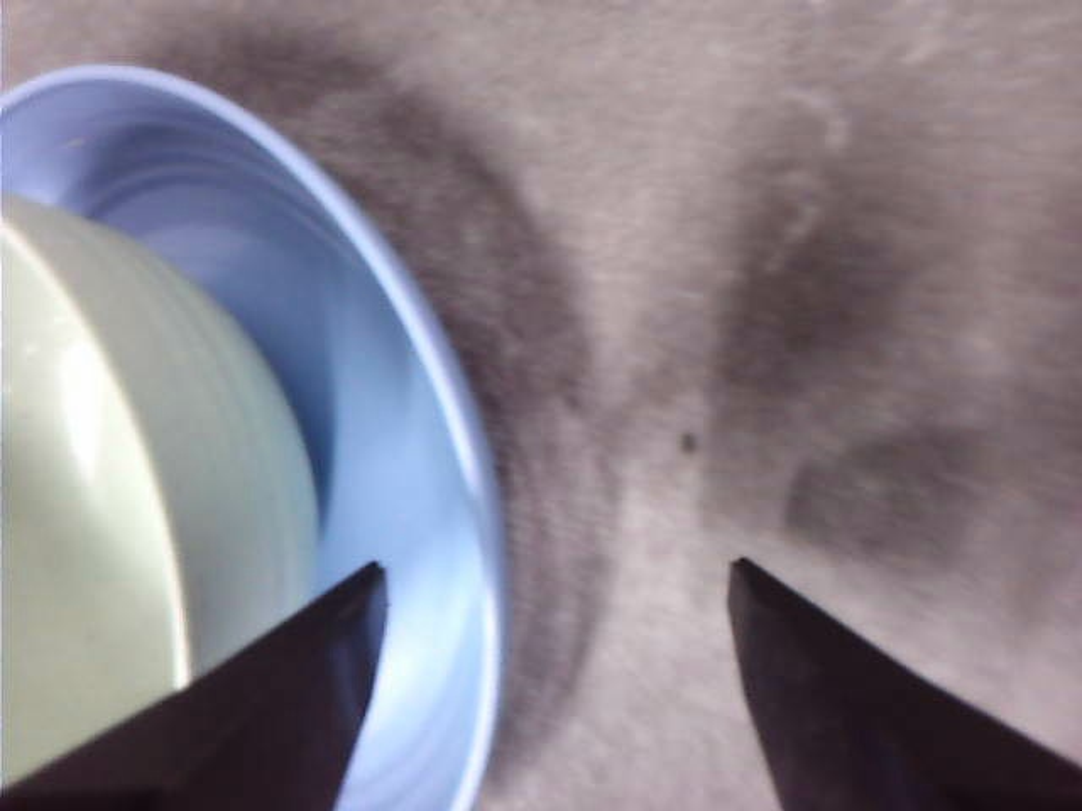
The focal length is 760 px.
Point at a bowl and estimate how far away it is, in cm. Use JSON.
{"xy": [137, 151], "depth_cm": 17.7}
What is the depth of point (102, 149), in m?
0.180
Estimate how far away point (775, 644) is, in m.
0.099
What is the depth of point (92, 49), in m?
0.194
